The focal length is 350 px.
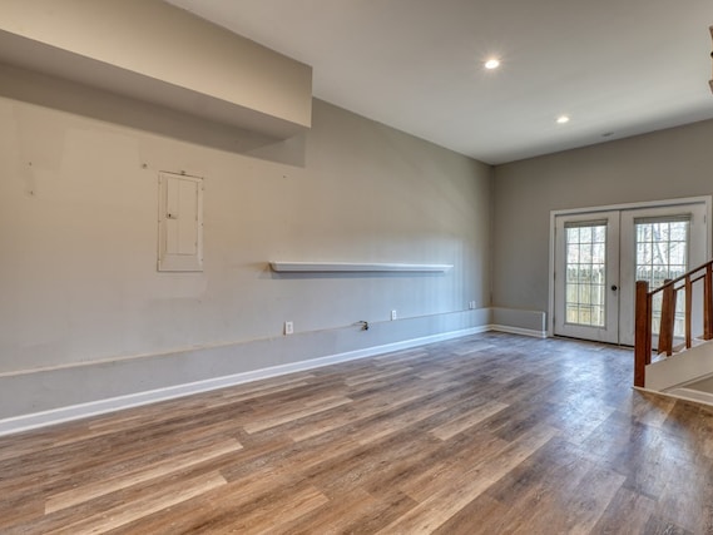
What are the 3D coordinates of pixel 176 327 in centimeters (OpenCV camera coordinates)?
(-159, 53, 322)

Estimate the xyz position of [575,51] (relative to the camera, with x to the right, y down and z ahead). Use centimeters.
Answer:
(191, -187, 300)

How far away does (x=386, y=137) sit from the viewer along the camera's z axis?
4.81 m

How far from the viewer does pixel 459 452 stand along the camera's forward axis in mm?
2195

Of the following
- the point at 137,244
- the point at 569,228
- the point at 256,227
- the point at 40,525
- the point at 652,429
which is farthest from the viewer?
the point at 569,228

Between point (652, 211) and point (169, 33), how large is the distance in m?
5.89

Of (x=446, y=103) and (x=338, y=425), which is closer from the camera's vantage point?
(x=338, y=425)

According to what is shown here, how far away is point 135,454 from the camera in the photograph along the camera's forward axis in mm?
2255

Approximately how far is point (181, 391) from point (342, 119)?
339 cm

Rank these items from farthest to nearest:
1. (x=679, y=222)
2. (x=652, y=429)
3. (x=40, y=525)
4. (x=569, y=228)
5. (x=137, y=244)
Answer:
(x=569, y=228) → (x=679, y=222) → (x=137, y=244) → (x=652, y=429) → (x=40, y=525)

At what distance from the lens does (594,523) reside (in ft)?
5.16

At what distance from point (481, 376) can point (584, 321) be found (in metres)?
2.88

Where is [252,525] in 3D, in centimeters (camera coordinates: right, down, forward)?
(-46, 116, 162)

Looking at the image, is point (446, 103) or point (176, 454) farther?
point (446, 103)

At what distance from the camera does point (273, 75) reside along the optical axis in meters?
3.18

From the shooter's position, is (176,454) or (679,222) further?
(679,222)

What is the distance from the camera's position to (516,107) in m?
4.09

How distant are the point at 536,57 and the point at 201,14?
2.81m

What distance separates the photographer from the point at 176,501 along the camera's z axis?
180cm

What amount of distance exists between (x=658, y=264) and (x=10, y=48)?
22.5 ft

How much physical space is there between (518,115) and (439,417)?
3.72 metres

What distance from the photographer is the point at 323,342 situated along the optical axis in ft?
13.5

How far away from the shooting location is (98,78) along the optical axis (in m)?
2.67
